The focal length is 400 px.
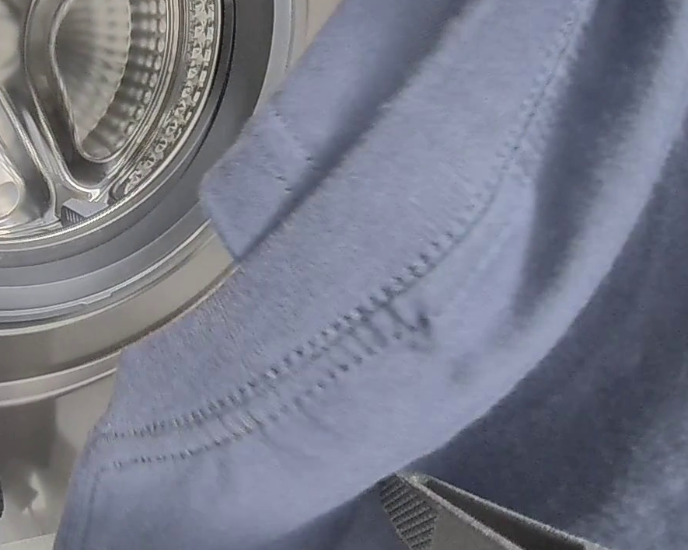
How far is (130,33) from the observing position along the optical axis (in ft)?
1.364

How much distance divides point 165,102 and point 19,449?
0.465 meters

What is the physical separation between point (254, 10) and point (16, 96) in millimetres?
309

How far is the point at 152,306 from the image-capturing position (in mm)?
277

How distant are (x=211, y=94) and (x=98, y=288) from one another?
181mm

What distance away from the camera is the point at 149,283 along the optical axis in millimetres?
262

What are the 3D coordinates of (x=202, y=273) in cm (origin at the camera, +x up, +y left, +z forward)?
(0.1, 10.8, 30.1)

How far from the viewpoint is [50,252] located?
0.773 feet

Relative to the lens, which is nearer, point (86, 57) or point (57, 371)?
point (57, 371)

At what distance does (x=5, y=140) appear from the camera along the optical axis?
1.109ft

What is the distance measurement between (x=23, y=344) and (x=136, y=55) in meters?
0.417

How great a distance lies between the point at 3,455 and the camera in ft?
0.709

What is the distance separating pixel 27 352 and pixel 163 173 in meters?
0.178

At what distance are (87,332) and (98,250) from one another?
0.061 meters

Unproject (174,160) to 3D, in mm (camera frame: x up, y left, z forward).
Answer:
(95, 132, 300)

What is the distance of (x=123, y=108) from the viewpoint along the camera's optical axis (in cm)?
46.1

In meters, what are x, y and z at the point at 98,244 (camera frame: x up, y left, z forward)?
(0.024, 0.177, 0.258)

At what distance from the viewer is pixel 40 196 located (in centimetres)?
41.0

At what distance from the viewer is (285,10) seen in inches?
9.40
